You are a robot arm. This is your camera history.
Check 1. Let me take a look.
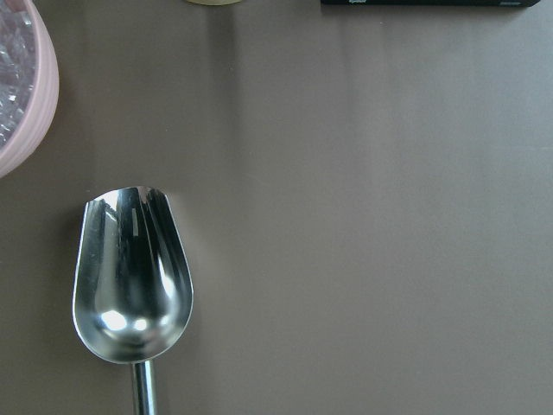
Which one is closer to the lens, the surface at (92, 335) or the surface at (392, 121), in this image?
the surface at (92, 335)
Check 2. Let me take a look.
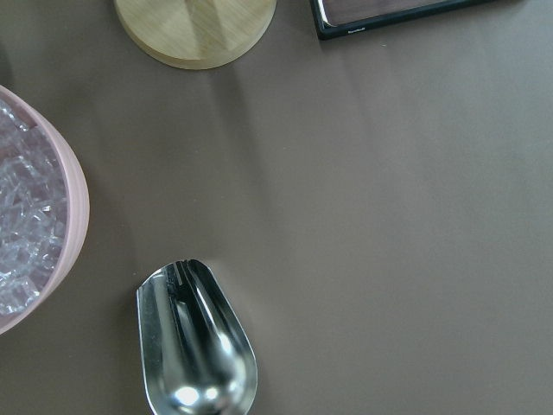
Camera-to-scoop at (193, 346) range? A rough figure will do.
35 cm
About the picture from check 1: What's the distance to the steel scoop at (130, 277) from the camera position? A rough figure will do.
34 cm
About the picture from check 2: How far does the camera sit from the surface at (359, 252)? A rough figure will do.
37 cm
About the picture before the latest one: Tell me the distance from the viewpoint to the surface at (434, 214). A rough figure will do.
38 cm
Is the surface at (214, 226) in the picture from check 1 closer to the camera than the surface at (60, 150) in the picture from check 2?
no
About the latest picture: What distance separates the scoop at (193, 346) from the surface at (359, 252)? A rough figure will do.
17 cm
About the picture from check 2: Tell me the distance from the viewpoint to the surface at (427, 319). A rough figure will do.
37 cm
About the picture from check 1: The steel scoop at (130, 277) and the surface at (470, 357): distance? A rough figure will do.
32 cm
